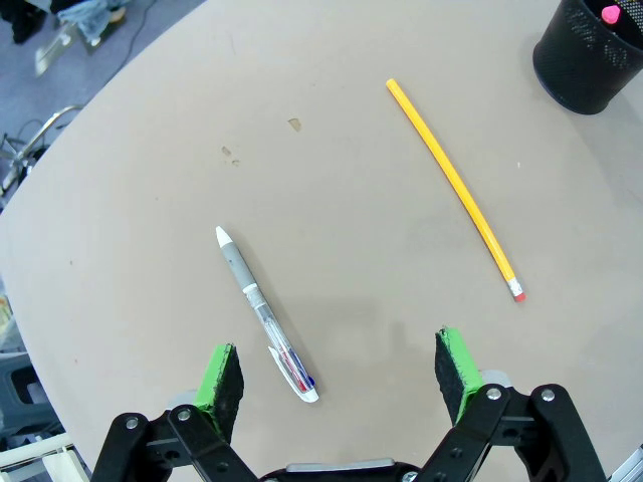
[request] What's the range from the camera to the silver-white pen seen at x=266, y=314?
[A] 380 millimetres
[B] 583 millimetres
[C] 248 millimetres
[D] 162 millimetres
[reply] C
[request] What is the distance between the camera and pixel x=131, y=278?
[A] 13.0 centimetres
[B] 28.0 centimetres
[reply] B
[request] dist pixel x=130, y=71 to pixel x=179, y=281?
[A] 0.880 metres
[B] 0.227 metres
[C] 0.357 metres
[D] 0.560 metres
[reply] B
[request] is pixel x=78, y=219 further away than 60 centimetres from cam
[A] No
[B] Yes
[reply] A
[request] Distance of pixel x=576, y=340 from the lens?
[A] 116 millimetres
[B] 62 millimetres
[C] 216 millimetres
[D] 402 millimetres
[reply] C
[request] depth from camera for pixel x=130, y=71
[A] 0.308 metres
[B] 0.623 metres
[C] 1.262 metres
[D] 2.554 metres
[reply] A
